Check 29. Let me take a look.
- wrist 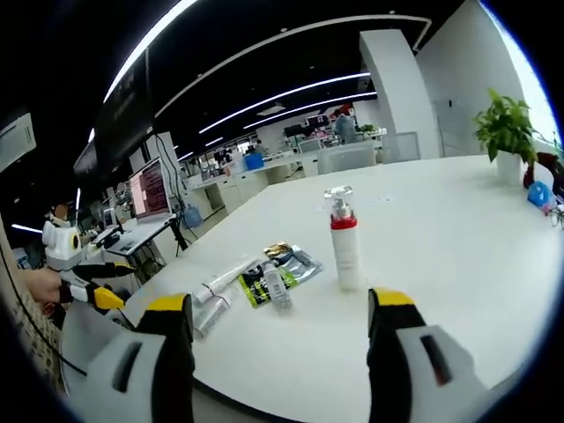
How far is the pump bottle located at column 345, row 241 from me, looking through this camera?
Approx. 0.8 feet
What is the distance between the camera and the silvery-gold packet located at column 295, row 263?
Approx. 1.3 feet
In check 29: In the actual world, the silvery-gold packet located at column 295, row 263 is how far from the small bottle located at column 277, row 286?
Approx. 0.3 feet
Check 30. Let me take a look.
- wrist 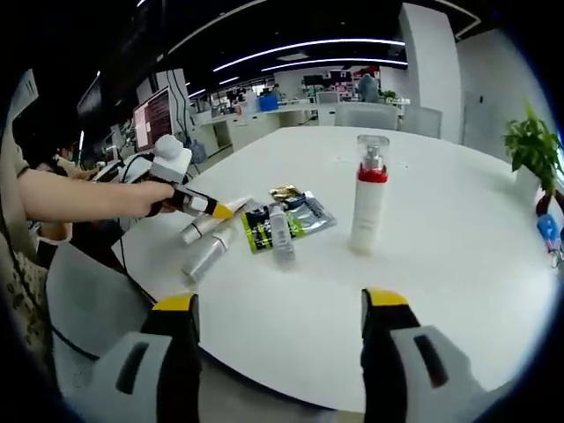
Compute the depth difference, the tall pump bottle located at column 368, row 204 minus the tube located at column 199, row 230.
Approx. -0.4 feet
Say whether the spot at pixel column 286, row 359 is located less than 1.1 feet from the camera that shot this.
Yes
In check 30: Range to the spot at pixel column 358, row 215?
Approx. 0.7 feet
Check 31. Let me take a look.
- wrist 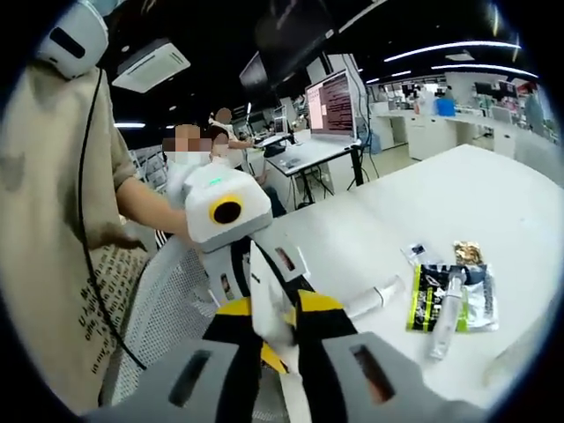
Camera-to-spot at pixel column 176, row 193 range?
Approx. 0.5 feet
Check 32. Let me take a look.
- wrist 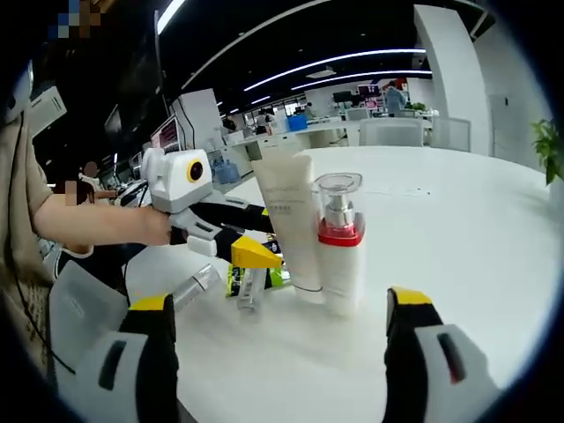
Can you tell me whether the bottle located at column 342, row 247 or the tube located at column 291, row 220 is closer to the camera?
The bottle
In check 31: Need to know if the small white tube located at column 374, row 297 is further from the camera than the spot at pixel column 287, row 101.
No
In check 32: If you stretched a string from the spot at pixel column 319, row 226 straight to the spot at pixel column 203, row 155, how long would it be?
Approx. 0.5 feet
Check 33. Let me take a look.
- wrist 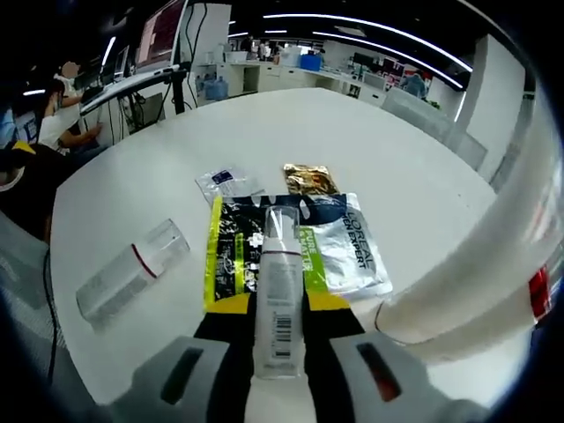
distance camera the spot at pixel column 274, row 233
Approx. 0.4 feet
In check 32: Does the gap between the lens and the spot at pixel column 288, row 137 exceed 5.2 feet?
Yes
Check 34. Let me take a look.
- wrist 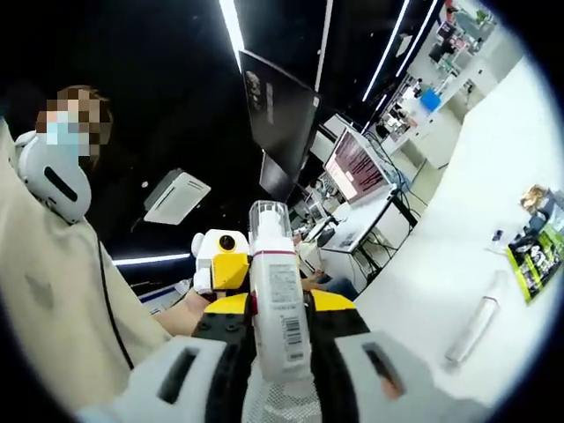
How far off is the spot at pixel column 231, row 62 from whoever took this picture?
Approx. 5.3 feet
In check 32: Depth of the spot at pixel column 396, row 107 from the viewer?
Approx. 8.8 feet
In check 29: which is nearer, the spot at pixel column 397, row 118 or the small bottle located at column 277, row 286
The small bottle located at column 277, row 286
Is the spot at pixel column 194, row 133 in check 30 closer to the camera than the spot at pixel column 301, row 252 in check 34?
No
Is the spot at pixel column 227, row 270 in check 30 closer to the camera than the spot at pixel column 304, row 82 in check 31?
Yes
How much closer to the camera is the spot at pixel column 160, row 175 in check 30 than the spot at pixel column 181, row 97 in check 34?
4.5 feet
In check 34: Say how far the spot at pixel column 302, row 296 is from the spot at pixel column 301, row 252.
Approx. 6.1 feet
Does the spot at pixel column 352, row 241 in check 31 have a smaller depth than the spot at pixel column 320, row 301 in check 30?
No
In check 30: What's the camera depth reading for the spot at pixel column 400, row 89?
Approx. 12.0 feet
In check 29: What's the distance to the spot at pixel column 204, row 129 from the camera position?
Approx. 16.2 feet
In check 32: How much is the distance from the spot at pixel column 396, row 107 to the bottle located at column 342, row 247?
Approx. 13.1 feet
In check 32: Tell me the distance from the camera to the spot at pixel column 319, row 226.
Approx. 0.5 feet
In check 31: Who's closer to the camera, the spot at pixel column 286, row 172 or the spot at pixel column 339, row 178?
The spot at pixel column 286, row 172
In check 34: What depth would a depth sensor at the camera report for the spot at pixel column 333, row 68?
Approx. 9.2 feet
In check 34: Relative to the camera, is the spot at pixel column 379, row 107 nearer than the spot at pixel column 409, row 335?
No
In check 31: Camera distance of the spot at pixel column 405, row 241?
Approx. 0.9 feet
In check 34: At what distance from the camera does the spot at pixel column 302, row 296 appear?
Approx. 0.3 feet
